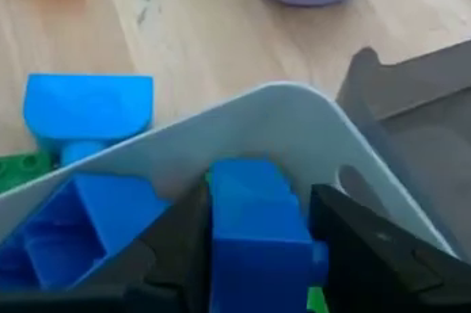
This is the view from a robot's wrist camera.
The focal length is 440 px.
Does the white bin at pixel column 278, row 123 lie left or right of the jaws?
right

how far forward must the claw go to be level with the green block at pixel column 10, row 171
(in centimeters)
9.4

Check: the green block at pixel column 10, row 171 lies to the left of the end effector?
yes

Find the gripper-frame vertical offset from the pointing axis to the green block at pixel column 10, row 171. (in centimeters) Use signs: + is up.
-3.8

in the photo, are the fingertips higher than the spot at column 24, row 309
yes

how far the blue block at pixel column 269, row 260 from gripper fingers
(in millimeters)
23

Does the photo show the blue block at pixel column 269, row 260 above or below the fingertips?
below

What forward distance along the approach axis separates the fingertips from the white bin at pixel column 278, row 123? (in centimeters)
8.9

